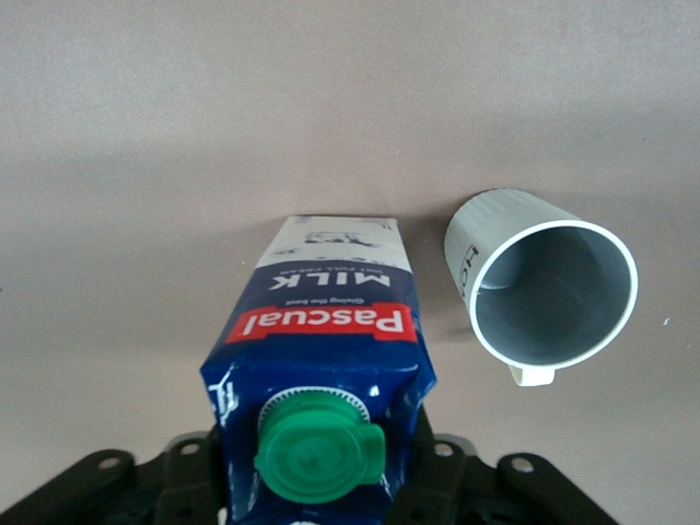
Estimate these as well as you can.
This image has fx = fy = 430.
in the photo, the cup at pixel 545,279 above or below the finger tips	Above.
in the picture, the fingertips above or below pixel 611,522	Above.
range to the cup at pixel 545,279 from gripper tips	7.4 in.
